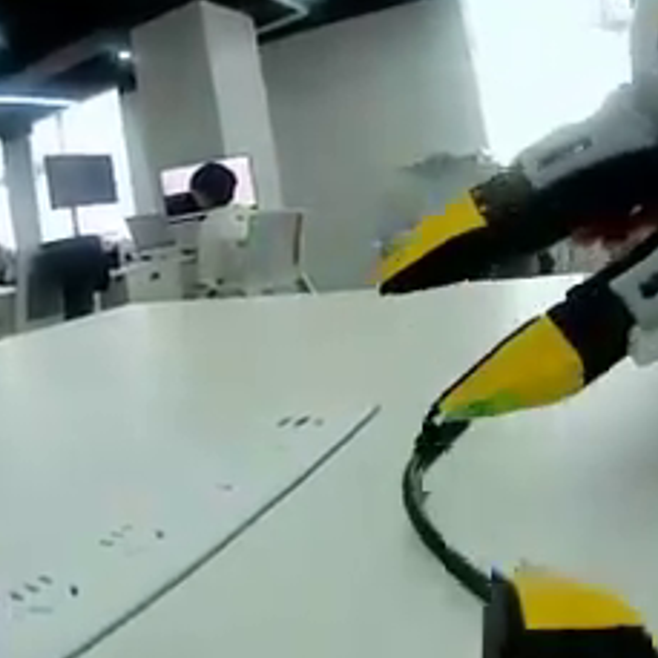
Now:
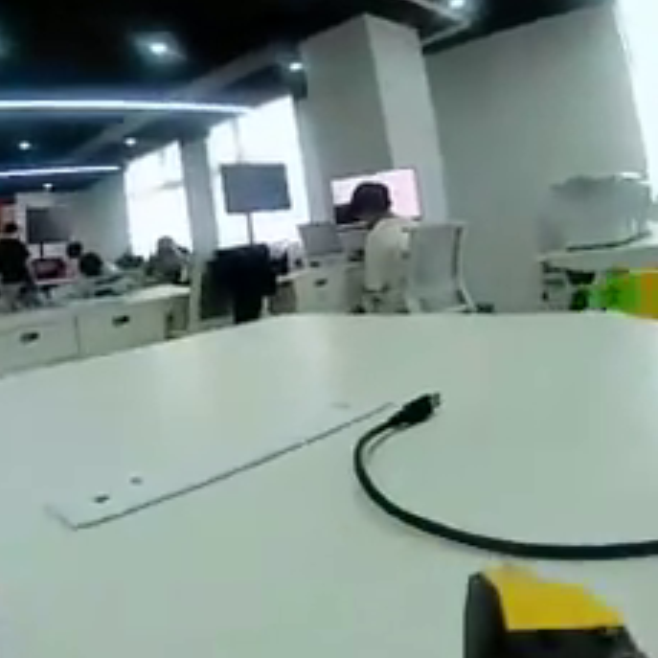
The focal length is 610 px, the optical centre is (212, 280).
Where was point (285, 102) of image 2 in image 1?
[112, 94]
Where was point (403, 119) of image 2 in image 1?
[236, 108]
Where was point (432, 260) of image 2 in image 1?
[271, 248]
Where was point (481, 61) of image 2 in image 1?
[316, 51]
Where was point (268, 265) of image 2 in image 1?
[100, 258]
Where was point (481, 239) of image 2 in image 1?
[319, 228]
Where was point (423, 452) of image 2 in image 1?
[491, 497]
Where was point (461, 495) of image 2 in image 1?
[637, 577]
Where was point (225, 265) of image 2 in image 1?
[54, 260]
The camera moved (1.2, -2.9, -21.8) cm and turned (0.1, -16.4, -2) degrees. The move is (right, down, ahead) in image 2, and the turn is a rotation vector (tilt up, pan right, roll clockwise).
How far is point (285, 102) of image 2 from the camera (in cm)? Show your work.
Same point in image 1: (112, 94)
Lens distortion: too large to triangulate
Depth by eye ≈ 632.8 cm
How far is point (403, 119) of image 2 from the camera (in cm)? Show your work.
Same point in image 1: (236, 108)
Lens distortion: too large to triangulate
Depth by eye ≈ 430.8 cm
